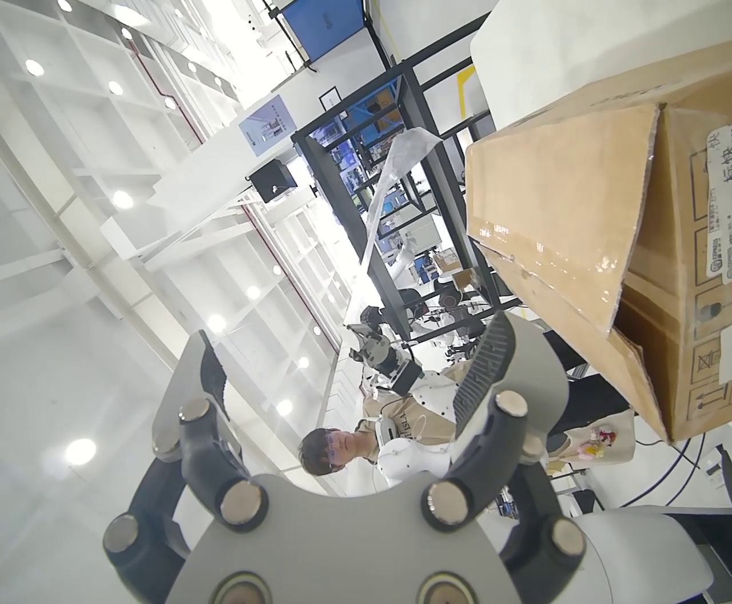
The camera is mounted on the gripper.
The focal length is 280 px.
ok so the spot at (612, 473) and the spot at (209, 168), which one is further away from the camera in this shot
Answer:
the spot at (209, 168)
ok so the spot at (340, 193) and the spot at (161, 457), which one is further away from the camera in this shot
Answer:
the spot at (340, 193)
ok so the spot at (168, 474) and the spot at (434, 15), which one is further away from the camera in this shot
Answer:
the spot at (434, 15)
please estimate depth for the spot at (170, 568)
Report lengths in cm. Roughly is fine.
Answer:
6 centimeters
Compute the norm of the vector from the spot at (434, 15) to the spot at (340, 193). Report lengths in cm. Roughly is fine.
Answer:
189 centimeters
